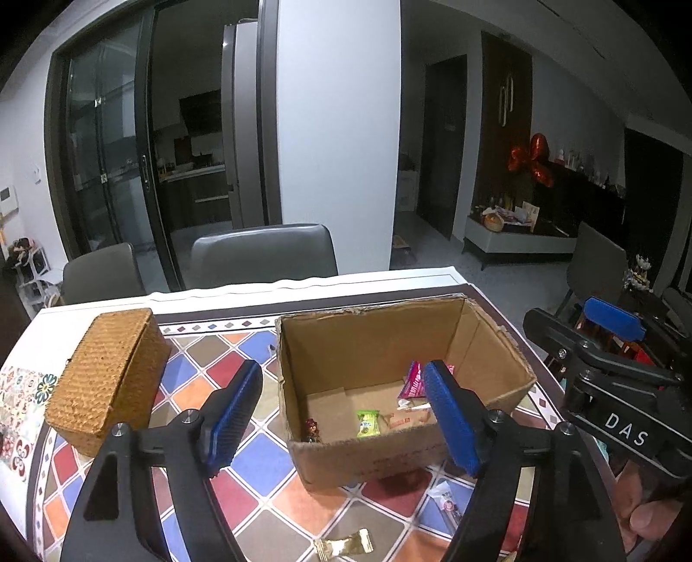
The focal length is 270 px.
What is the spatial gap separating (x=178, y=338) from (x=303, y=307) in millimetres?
267

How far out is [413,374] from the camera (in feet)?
1.071

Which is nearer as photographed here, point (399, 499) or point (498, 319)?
point (399, 499)

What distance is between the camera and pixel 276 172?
1.143 m

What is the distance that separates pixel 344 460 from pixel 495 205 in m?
2.524

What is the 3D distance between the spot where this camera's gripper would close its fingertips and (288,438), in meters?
0.081

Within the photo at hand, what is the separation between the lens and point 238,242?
61.4 cm

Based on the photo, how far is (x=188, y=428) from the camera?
71mm

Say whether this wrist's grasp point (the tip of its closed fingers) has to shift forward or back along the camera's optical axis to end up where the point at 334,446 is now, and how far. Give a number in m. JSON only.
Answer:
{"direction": "forward", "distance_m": 0.032}

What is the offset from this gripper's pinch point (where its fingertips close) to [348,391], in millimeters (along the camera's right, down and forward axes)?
(9, 103, 228)

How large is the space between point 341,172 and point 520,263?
2.211 meters

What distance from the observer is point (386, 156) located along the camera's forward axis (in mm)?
1187

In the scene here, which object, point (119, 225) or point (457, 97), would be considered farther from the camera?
point (457, 97)

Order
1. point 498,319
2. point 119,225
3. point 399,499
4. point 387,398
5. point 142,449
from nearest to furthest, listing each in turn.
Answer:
point 142,449 → point 399,499 → point 387,398 → point 498,319 → point 119,225

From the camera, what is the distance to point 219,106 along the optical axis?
2354 mm

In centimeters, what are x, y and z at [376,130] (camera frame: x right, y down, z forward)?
(16.0, -79.0, 110.2)

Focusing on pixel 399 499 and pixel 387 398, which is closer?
pixel 399 499

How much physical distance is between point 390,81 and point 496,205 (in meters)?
1.678

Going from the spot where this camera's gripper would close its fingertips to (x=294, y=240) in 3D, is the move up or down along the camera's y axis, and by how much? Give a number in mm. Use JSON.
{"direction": "up", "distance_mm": 166}

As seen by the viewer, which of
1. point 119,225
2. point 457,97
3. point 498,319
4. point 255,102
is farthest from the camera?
point 457,97

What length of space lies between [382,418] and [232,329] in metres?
0.322

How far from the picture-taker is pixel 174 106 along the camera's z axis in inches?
84.80

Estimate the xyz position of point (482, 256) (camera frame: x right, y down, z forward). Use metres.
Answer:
(1.304, -0.352, 2.229)

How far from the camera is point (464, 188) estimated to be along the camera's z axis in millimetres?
2281

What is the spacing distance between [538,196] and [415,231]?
4.848ft

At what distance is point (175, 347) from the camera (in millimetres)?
428

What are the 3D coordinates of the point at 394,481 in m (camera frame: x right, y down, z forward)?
(0.061, 0.222, 0.254)
